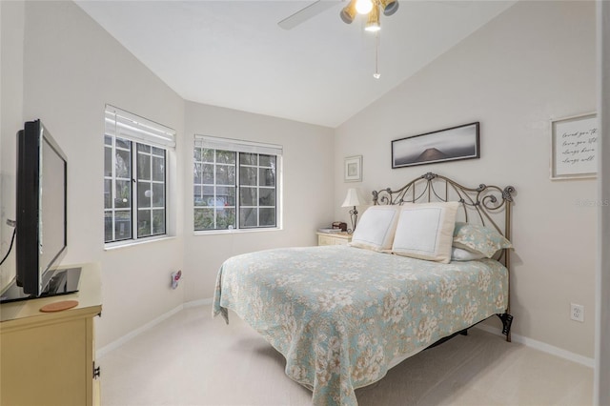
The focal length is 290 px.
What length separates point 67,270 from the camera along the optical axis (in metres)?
1.60

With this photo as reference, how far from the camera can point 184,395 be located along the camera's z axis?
182 cm

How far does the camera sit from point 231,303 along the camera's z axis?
2.36 m

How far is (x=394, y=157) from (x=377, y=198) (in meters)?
0.55

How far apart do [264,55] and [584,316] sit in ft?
11.1

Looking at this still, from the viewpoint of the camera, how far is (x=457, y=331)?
2027 millimetres

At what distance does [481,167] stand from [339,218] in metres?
2.07

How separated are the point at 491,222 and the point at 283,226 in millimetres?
2379

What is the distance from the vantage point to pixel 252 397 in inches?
71.1

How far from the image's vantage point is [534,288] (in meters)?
2.44

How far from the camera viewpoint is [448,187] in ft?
9.88

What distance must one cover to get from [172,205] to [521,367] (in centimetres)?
343

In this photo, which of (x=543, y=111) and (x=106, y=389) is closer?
(x=106, y=389)

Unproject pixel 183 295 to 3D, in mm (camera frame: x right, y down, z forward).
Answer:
(-1370, 1048, 3293)

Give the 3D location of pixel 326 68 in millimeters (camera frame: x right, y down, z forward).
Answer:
(224, -1406, 3045)

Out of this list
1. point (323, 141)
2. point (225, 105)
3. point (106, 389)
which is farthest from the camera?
point (323, 141)

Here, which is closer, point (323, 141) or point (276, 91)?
point (276, 91)

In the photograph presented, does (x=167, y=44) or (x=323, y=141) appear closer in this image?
(x=167, y=44)

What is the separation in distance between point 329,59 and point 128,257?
8.61 feet

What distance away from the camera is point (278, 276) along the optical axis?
1.93 metres

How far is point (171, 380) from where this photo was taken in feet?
6.44

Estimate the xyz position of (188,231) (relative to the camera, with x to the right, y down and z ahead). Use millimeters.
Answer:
(-1328, 320, 3322)

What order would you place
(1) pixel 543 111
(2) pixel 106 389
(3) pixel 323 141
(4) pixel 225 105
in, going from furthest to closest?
(3) pixel 323 141
(4) pixel 225 105
(1) pixel 543 111
(2) pixel 106 389
